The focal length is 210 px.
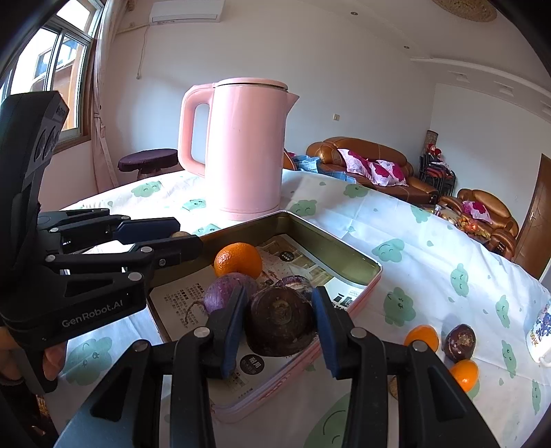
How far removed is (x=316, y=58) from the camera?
1957 mm

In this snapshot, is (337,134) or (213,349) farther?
(337,134)

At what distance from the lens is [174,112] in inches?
70.07

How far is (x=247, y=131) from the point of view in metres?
0.276

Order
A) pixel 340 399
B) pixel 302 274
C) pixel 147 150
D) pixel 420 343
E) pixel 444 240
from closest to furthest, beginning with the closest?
1. pixel 420 343
2. pixel 340 399
3. pixel 302 274
4. pixel 444 240
5. pixel 147 150

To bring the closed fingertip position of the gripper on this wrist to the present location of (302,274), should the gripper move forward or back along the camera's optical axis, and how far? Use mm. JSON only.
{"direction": "forward", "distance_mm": 113}

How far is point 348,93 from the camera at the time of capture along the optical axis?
2.364 meters

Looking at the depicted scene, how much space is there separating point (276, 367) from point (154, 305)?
0.126 m

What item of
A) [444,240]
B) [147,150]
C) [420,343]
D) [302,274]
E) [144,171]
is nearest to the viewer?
[420,343]

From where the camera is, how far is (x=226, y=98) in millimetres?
256

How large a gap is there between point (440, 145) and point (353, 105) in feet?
7.499

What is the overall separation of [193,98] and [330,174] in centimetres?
142.0

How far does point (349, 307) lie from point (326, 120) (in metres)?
2.921

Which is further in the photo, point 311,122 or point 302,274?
point 311,122

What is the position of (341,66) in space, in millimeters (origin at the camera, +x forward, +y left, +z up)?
(2106, -870, 2347)

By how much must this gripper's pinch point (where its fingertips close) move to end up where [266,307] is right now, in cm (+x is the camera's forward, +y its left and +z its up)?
(-2.4, 0.7, 0.0)

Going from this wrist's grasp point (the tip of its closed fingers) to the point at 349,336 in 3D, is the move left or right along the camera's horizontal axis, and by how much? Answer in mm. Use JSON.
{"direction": "right", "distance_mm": 27}

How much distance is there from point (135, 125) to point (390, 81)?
3.723 meters

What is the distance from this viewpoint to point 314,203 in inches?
15.50

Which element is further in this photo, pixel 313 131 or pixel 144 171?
pixel 313 131

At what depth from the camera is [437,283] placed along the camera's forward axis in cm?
24.9

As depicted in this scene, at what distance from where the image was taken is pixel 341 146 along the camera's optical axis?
2.461 metres

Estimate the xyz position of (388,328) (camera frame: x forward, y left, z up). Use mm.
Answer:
(182, -114, -95)

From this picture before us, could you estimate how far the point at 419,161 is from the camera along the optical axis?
3328mm

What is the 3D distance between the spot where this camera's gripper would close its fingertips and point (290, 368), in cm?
4.7

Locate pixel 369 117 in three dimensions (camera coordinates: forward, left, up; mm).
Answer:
(2659, -1404, 1849)

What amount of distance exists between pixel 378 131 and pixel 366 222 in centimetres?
334.2
